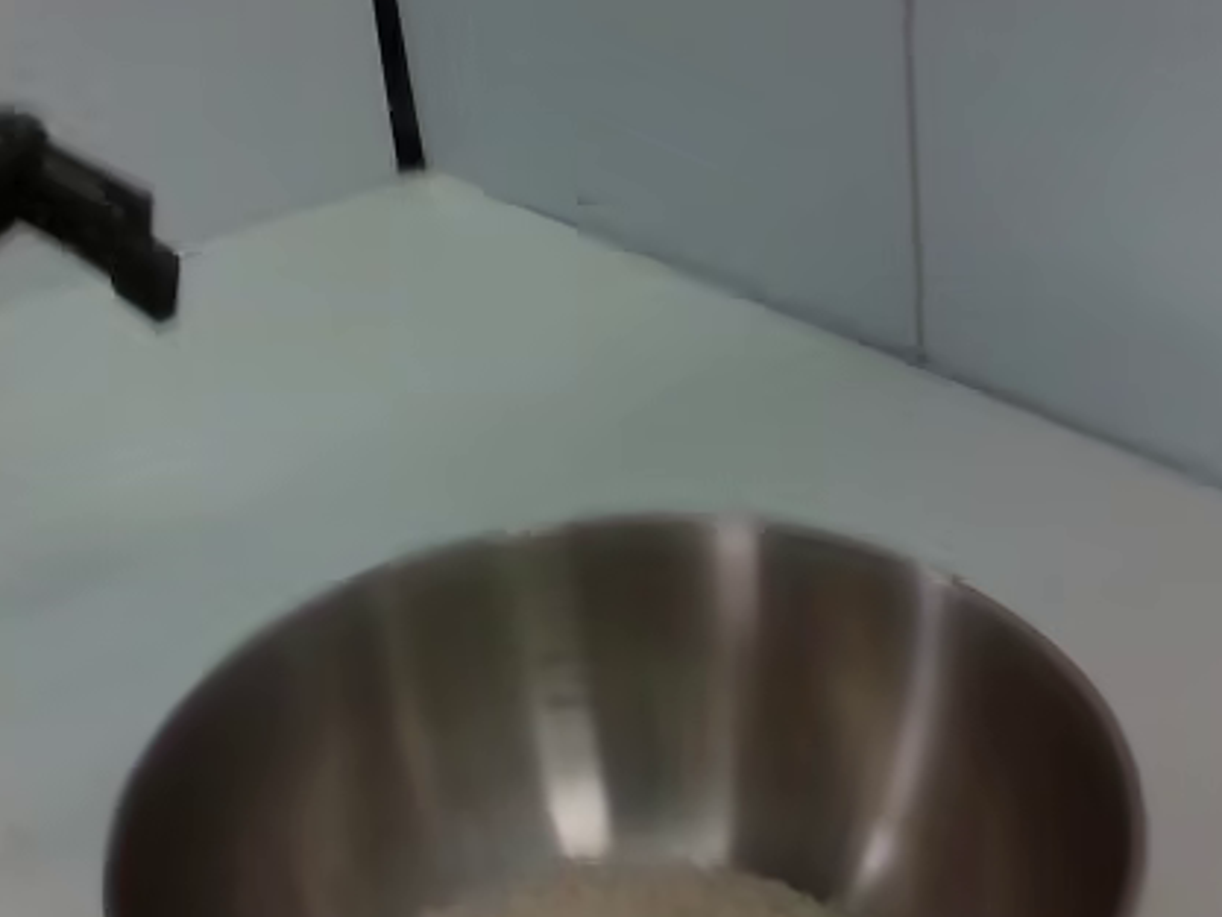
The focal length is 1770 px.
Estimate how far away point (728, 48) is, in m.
0.772
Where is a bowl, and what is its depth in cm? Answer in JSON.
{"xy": [789, 704], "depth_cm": 46.5}
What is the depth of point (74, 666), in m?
0.625
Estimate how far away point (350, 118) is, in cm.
103.2
